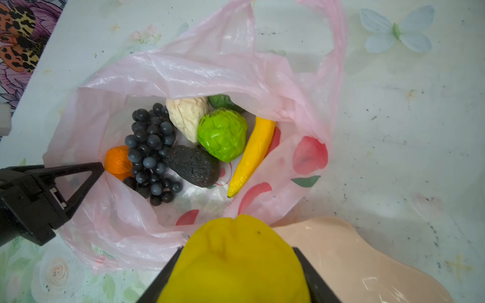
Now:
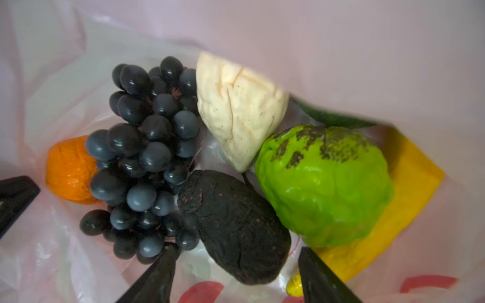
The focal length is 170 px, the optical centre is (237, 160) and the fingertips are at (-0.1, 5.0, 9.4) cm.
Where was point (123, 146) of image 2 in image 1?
[140, 137]
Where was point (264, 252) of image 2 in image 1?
[202, 164]
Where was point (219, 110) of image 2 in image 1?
[176, 115]
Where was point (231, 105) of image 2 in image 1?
[180, 111]
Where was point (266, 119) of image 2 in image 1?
[196, 114]
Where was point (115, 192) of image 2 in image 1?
[138, 158]
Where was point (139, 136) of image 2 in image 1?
[146, 133]
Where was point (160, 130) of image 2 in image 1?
[154, 130]
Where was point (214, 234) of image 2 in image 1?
[182, 163]
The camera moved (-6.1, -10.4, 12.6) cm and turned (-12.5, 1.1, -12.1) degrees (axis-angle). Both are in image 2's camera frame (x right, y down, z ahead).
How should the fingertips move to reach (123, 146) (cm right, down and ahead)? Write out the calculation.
Match in image 1: (140, 137)
Lens distortion: small
With the camera's turn undone = (140, 137) rotated by (12.5, -1.1, 12.1) degrees = (140, 75)
Shift in y = 75 - 146 = -71 px
Pixels from centre = 75 - 160 = -85 px
Depth = (focal length * move down - pixels from centre * move ahead) / shift = (170 * (-10.4) - (-85) * 12.6) / (-71) = (-1768 - (-1071)) / (-71) = -697 / (-71) = 9.8 cm
Right of the camera = (x - centre x) * depth / focal length = (123 - 237) * 9.8 / 170 = -6.6 cm
Down from the camera = (y - centre y) * depth / focal length = (146 - 160) * 9.8 / 170 = -0.8 cm
Offset = (right, down, depth) - fingertips = (-6.6, -0.8, 9.8) - (-0.1, 5.0, 9.4) = (-6.5, -5.8, 0.4) cm
Between the fingers? no
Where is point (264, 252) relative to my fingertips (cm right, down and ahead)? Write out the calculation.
Match in image 1: (202, 164)
Lens distortion: small
With the camera's turn undone = (202, 164) rotated by (12.5, -1.1, 12.1) degrees = (202, 119)
Shift in y = 119 - 252 = -133 px
Pixels from centre = 119 - 160 = -41 px
Depth = (focal length * move down - pixels from centre * move ahead) / shift = (170 * (-10.4) - (-41) * 12.6) / (-133) = (-1768 - (-516.6)) / (-133) = -1251.4 / (-133) = 9.4 cm
Right of the camera ~ 1.5 cm
Down from the camera ~ 4.8 cm
Offset = (right, down, depth) - fingertips = (1.5, 4.8, 9.4) - (-0.1, 5.0, 9.4) = (1.6, -0.2, 0.0) cm
Between the fingers? yes
